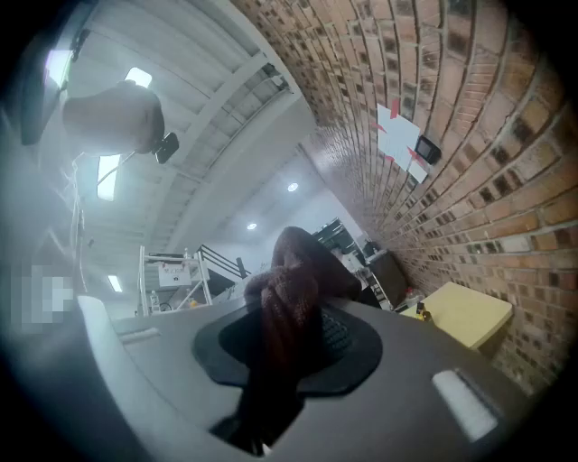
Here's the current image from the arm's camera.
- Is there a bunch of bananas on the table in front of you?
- No, there are no bananas on the table.
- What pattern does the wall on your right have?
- Rows of bricks
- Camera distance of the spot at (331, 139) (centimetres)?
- 122.1 centimetres
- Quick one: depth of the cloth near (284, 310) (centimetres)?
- 7.8 centimetres
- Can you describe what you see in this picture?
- A dark reddish-brown cloth is bunched up over a black object on a grey table, in a bright room with a white ceiling and a brick wall on the right.
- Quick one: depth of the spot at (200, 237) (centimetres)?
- 192.4 centimetres
